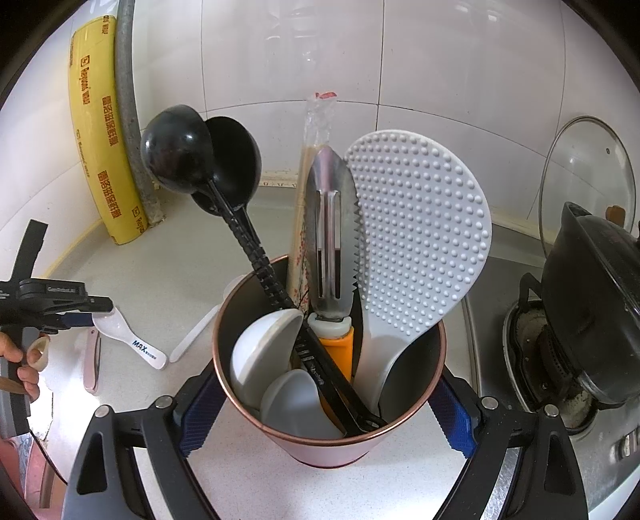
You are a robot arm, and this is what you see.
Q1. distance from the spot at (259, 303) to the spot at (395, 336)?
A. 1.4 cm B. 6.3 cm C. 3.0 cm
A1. B.

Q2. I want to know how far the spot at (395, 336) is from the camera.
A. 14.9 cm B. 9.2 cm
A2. B.

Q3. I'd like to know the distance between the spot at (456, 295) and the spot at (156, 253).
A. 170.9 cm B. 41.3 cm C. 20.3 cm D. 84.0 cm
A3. B.

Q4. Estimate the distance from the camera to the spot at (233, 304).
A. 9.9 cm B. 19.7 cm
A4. A.

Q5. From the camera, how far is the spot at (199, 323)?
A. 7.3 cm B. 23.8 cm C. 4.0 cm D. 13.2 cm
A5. B.

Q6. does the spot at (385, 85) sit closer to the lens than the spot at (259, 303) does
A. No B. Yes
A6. A.

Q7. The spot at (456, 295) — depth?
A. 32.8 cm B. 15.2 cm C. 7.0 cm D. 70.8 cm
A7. C.

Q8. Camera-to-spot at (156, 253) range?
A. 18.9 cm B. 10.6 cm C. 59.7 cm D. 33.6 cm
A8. D.

